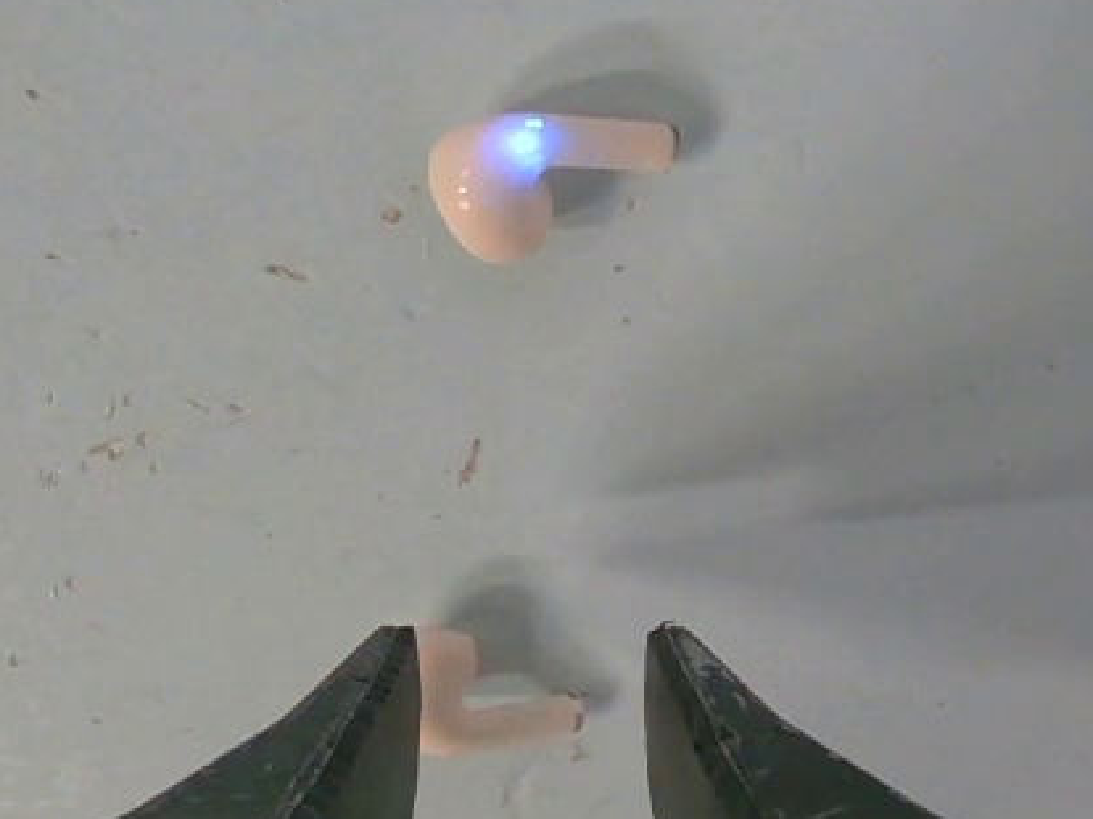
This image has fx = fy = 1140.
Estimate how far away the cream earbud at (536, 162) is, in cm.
14.2
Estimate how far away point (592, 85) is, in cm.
14.8
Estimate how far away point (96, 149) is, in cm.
15.7
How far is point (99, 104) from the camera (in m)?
0.155
